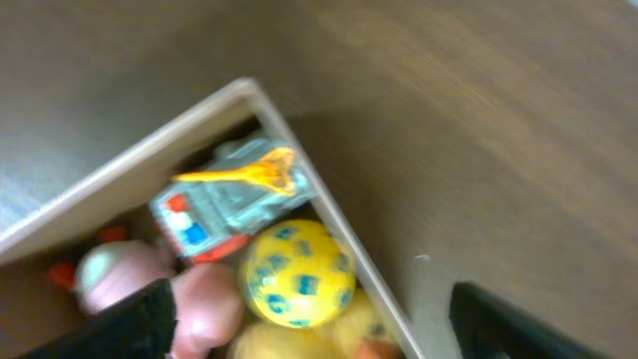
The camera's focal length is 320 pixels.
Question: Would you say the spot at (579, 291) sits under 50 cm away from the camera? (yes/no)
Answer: yes

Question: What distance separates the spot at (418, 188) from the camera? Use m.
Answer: It's roughly 0.239 m from the lens.

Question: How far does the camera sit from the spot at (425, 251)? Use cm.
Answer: 23.9 cm or so.

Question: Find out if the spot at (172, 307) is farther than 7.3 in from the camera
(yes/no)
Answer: no

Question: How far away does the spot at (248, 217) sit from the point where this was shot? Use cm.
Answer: 17.5 cm, roughly.

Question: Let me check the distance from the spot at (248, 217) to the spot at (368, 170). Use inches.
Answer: Just about 4.1 in.

